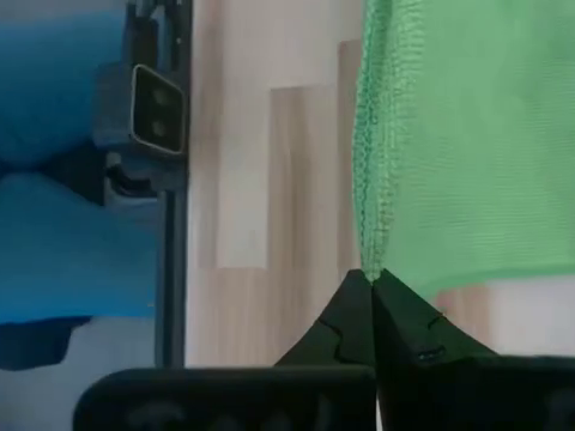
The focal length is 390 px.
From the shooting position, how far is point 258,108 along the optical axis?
244mm

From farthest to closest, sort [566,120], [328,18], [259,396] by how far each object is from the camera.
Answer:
[328,18] → [566,120] → [259,396]

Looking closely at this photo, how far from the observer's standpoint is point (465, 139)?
184mm

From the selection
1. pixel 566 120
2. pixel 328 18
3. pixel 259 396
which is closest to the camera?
pixel 259 396

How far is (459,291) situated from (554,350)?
5.4 centimetres

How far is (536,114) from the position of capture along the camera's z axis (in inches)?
7.25

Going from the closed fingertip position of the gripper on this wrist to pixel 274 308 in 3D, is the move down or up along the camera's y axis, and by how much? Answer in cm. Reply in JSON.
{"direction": "down", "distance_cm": 3.5}

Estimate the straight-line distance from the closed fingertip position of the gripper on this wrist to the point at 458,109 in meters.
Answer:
0.12

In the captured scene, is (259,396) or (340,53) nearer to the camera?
(259,396)

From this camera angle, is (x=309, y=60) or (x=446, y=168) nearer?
(x=446, y=168)

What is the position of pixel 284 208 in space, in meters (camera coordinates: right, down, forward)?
(-0.001, -0.004, 0.233)

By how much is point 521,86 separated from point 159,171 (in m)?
0.20

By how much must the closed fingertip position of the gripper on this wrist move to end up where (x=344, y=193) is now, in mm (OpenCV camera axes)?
(12, -32, 116)

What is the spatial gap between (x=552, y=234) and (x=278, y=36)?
19.3 centimetres

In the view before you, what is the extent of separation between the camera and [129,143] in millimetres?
208

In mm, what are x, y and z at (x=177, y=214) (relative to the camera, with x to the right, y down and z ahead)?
(-68, 0, 252)

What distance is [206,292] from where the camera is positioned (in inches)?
9.56

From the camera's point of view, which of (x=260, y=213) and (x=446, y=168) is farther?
(x=260, y=213)

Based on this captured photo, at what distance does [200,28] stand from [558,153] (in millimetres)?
226

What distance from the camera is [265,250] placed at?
0.23m

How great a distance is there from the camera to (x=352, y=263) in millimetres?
219

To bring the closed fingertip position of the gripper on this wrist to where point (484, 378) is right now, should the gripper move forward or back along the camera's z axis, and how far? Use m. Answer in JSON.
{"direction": "back", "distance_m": 0.066}

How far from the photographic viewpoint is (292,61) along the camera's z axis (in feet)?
0.79

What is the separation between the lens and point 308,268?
0.23 metres

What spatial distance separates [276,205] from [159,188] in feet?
0.24

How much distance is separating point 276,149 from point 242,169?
0.02 meters

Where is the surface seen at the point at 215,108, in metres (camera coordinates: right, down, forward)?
(-0.045, -0.068, 0.252)
